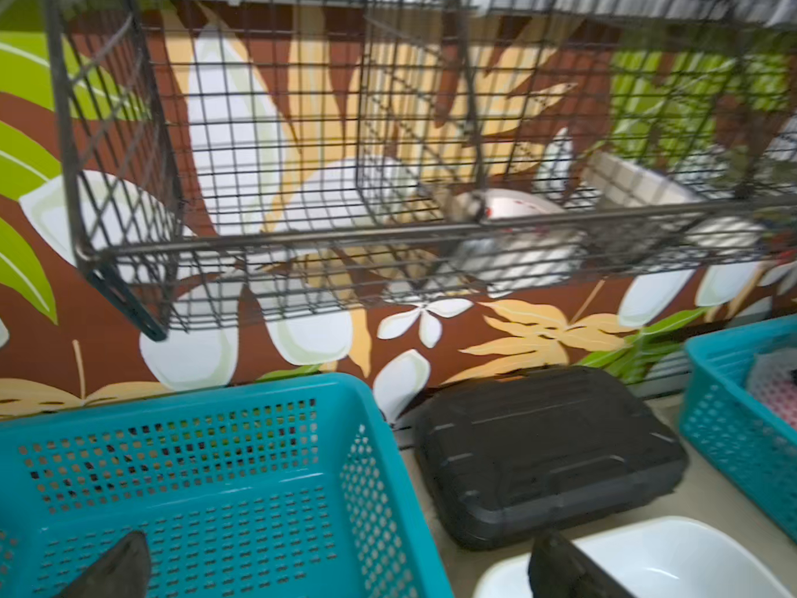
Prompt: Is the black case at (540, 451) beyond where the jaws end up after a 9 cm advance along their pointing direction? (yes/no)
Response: Yes

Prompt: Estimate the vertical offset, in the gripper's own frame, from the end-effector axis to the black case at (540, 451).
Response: 16.7 cm down

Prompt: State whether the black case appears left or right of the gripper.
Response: Right

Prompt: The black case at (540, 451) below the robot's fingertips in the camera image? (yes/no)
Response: No

